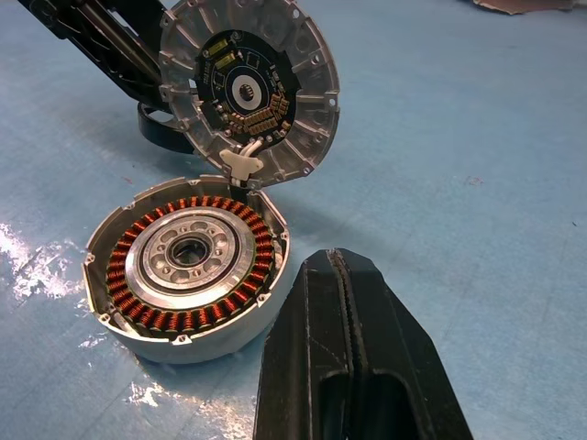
Prompt: What's the camera's distance to the point at x=458, y=257 in cm?
Response: 19.7 cm

Prompt: Of the point at x=430, y=27 and the point at x=457, y=297, is the latter farther from the camera? Write 1 for yes and 0 for no.
Response: 0

Prompt: depth from camera for the point at x=353, y=398
Answer in cm.
Response: 6.2 cm

